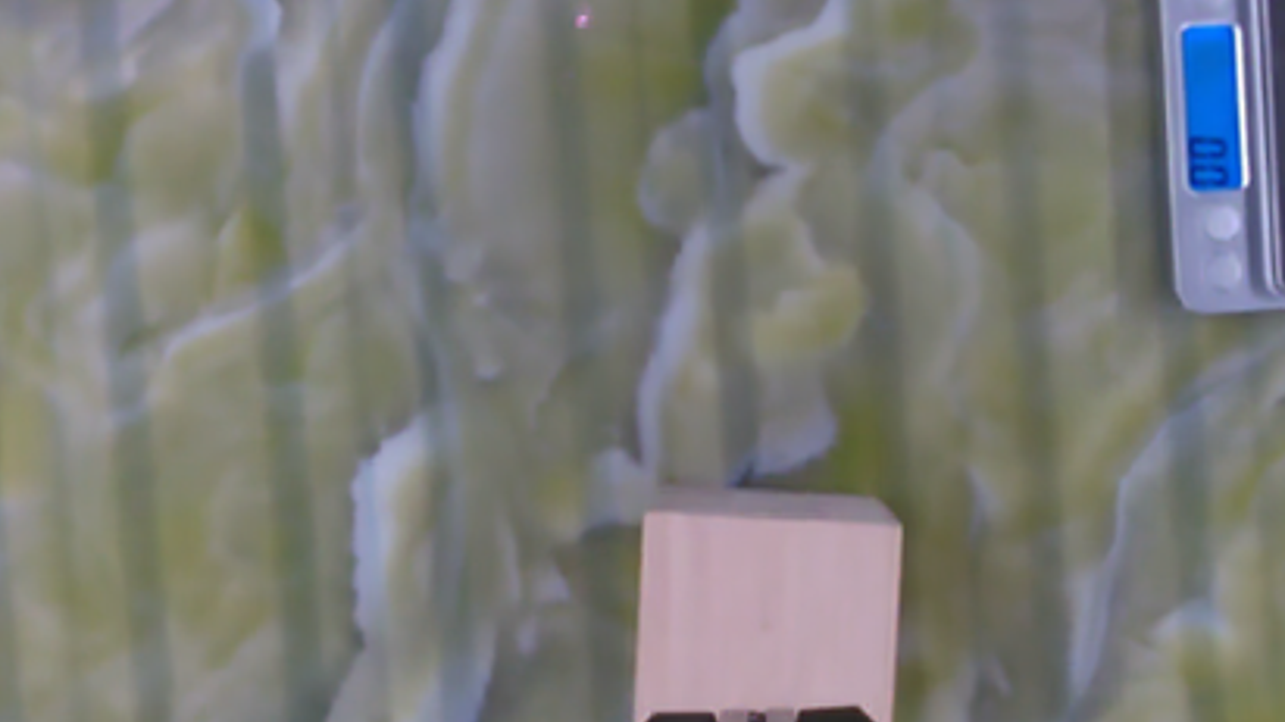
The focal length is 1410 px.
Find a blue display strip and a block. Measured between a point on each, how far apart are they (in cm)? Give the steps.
Blue display strip: pixel (1211, 42), depth ≈ 36.9 cm
Block: pixel (773, 567), depth ≈ 32.0 cm
Difference across the image ≈ 17.3 cm
Depth difference = 36.9 − 32.0 = 4.9 cm
Total distance = √(difference across the image² + depth difference²) = √(17.3² + 4.9²) = 18.0 cm
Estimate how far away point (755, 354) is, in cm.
37.8
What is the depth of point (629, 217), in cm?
37.7
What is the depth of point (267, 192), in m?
0.375
